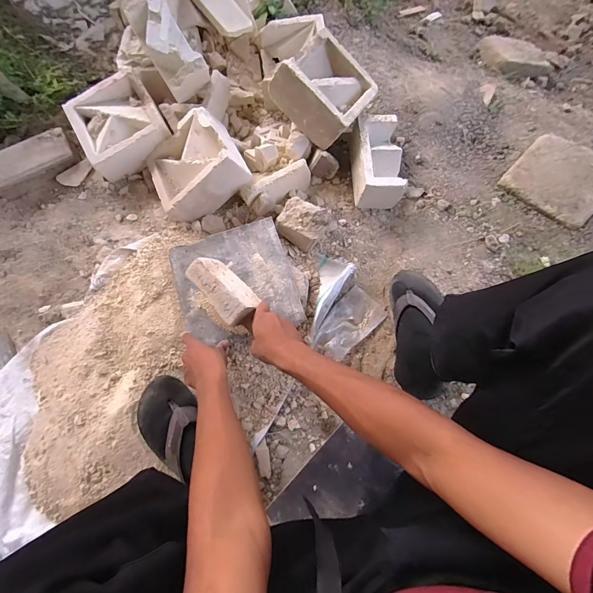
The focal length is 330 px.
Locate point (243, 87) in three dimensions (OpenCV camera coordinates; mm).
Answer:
(-156, -606, 926)

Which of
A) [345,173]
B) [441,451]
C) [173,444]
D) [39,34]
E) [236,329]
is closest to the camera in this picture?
[441,451]

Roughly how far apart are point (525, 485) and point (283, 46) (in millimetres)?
1101

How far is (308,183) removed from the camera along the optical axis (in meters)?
0.83

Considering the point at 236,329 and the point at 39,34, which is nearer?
the point at 236,329

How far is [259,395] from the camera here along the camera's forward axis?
68.6 centimetres

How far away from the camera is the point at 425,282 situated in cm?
75.9

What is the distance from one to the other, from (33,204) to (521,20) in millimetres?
1874

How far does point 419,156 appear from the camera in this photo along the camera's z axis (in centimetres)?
88.3

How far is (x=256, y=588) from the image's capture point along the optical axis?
0.913 ft

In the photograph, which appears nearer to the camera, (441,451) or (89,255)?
(441,451)

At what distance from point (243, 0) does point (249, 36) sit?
0.297ft

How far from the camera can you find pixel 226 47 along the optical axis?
3.093 ft

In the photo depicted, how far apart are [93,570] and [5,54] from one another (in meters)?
1.21

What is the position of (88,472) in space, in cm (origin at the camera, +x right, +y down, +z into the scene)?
(-39.7, 33.2, 61.8)

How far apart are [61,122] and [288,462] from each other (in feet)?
3.48

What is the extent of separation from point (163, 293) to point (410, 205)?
62.9 cm

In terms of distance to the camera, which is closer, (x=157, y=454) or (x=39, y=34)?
(x=157, y=454)

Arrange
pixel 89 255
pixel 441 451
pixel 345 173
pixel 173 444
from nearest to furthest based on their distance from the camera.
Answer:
pixel 441 451 → pixel 173 444 → pixel 89 255 → pixel 345 173

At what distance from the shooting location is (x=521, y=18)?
134.3cm

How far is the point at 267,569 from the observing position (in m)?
0.30

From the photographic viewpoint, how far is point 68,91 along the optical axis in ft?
2.83

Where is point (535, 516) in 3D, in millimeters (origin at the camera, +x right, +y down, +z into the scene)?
(175, 161, 262)
